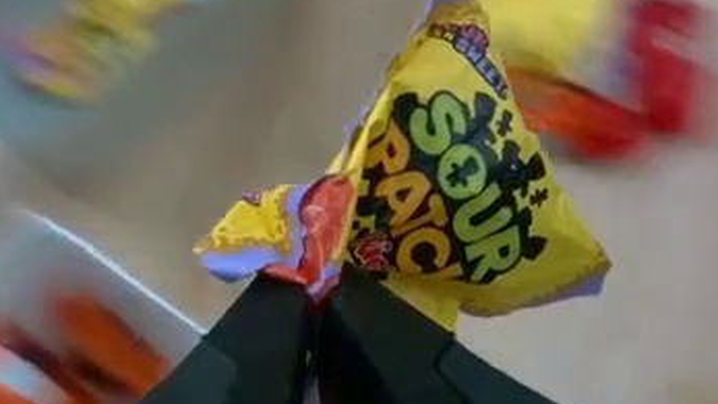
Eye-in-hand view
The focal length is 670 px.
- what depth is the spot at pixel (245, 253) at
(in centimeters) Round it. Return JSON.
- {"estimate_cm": 10}
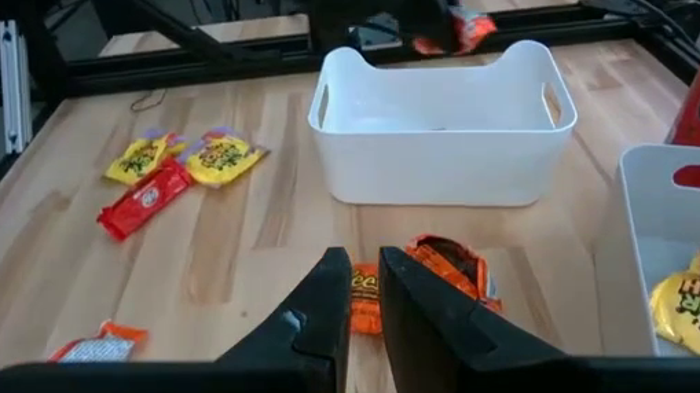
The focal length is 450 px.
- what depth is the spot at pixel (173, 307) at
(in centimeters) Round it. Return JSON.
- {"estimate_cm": 33}
